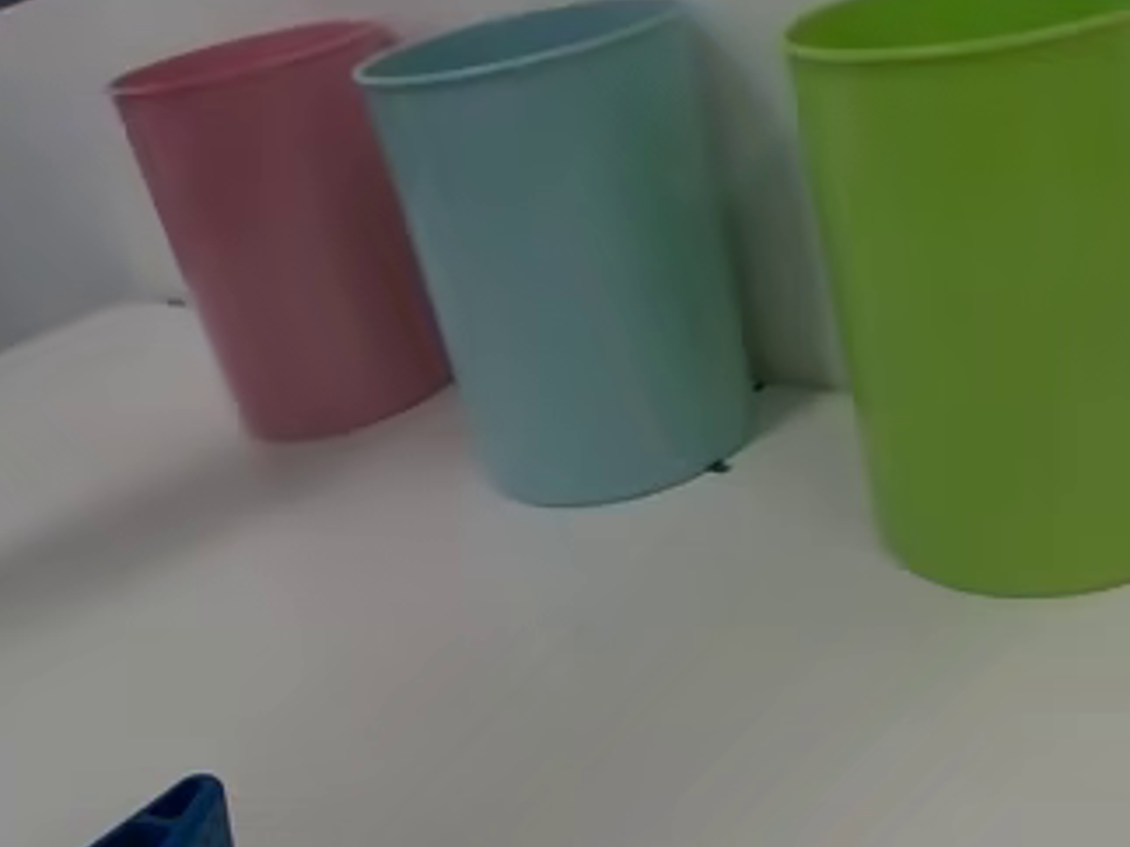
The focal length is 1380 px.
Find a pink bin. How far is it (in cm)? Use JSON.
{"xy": [271, 187], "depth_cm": 73.3}
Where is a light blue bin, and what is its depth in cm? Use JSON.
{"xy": [565, 211], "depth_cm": 59.7}
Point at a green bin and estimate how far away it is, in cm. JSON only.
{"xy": [1012, 218], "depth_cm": 45.5}
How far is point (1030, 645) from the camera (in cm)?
51.5
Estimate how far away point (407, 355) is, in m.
0.817
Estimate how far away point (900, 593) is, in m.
0.561
